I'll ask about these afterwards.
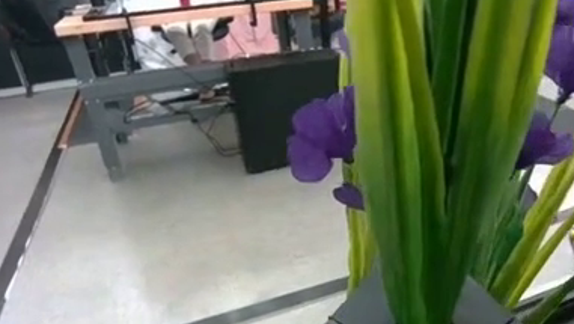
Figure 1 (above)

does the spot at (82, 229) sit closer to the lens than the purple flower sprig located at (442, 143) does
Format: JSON {"value": false}
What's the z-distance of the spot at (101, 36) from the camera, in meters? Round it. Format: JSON {"value_m": 2.8}
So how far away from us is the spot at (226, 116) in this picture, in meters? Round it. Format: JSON {"value_m": 3.4}
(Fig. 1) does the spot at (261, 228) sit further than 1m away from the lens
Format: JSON {"value": true}
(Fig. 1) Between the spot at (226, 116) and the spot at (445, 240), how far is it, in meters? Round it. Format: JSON {"value_m": 3.3}
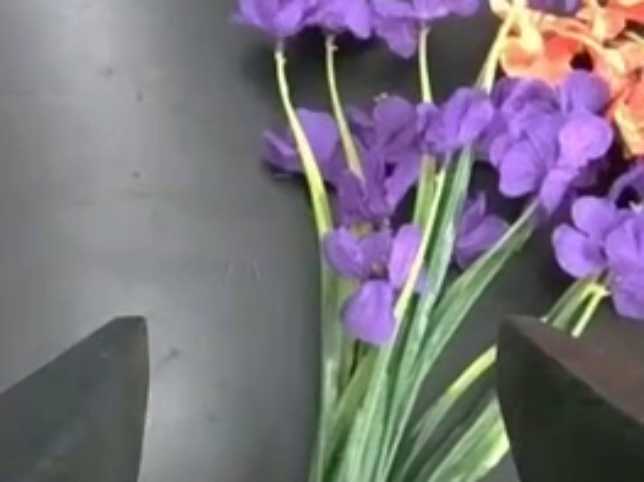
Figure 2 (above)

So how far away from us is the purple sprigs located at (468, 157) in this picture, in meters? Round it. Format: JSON {"value_m": 0.2}
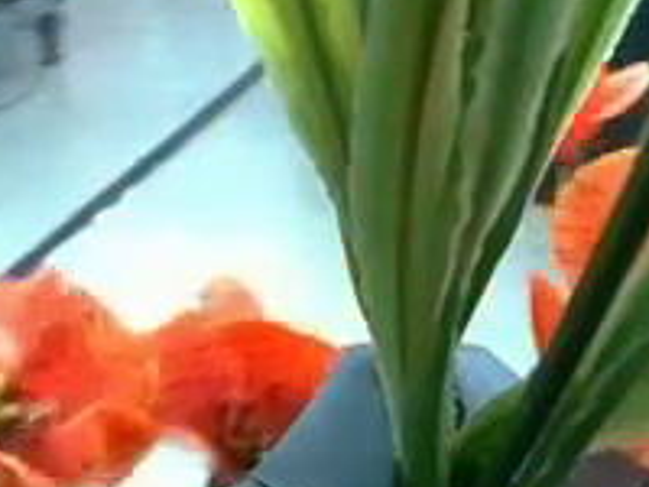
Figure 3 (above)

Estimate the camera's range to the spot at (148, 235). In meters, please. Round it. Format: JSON {"value_m": 2.6}
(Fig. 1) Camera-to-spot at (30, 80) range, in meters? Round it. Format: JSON {"value_m": 4.5}
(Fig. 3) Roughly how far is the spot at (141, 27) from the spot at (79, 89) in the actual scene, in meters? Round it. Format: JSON {"value_m": 0.7}
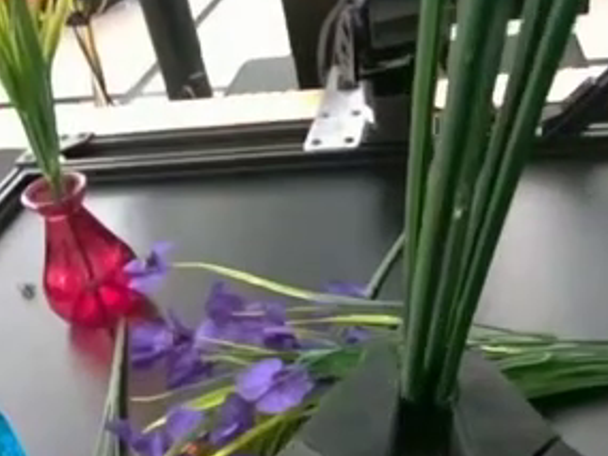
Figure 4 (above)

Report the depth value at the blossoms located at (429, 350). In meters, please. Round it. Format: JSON {"value_m": 0.1}
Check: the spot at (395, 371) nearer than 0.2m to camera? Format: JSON {"value": true}
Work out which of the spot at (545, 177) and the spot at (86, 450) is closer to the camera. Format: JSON {"value": "spot at (86, 450)"}
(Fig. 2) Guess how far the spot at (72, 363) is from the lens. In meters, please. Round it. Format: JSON {"value_m": 0.1}
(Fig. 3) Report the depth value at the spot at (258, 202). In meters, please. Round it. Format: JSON {"value_m": 2.8}
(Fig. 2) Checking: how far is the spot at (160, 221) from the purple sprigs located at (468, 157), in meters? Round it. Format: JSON {"value_m": 0.1}
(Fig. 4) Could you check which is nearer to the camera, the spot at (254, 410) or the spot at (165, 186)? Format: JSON {"value": "spot at (254, 410)"}
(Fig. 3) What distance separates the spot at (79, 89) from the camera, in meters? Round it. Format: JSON {"value_m": 3.5}
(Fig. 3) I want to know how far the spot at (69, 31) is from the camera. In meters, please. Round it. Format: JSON {"value_m": 4.1}
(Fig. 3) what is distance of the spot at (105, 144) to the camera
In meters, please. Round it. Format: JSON {"value_m": 3.1}
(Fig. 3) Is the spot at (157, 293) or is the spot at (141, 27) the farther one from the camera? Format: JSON {"value": "spot at (141, 27)"}
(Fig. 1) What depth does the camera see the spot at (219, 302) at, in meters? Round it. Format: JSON {"value_m": 1.8}
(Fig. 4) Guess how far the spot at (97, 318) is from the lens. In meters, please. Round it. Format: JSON {"value_m": 0.5}
